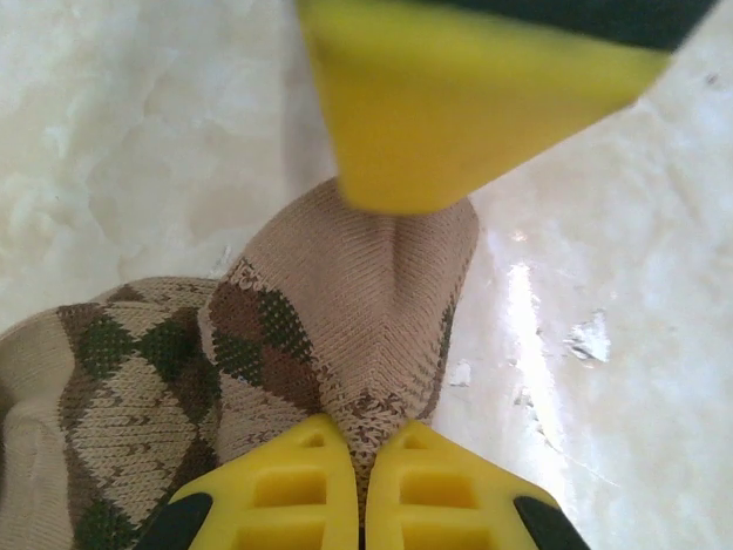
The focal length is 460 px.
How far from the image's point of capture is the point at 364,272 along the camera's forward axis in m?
0.085

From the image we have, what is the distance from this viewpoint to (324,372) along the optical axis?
3.39 inches

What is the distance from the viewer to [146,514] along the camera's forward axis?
0.322 feet

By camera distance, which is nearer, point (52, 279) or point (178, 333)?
point (178, 333)

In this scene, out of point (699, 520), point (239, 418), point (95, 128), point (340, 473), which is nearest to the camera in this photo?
point (340, 473)

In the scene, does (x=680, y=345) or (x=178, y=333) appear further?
(x=680, y=345)

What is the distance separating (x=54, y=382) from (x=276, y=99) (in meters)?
0.113

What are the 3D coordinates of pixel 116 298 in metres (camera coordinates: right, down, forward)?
(-0.066, 0.006, 0.120)

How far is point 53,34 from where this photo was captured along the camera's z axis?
165 millimetres

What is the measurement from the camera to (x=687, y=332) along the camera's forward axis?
14.6cm

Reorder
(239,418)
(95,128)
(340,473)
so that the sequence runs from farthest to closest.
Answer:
1. (95,128)
2. (239,418)
3. (340,473)

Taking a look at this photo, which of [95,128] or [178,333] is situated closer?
[178,333]

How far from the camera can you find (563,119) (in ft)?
0.158

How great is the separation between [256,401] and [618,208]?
0.136 m

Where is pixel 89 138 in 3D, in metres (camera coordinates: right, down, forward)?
(-0.093, -0.046, 0.152)

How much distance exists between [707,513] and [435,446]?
10.4 centimetres

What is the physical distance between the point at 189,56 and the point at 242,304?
4.68 inches

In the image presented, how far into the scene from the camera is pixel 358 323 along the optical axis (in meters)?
0.083

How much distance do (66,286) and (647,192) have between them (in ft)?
0.634

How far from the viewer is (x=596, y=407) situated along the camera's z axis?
0.136 m

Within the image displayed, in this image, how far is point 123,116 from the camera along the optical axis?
15.6 centimetres

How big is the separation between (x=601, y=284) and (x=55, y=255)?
17.1 centimetres

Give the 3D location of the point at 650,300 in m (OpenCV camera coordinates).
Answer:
(0.091, 0.008, 0.149)
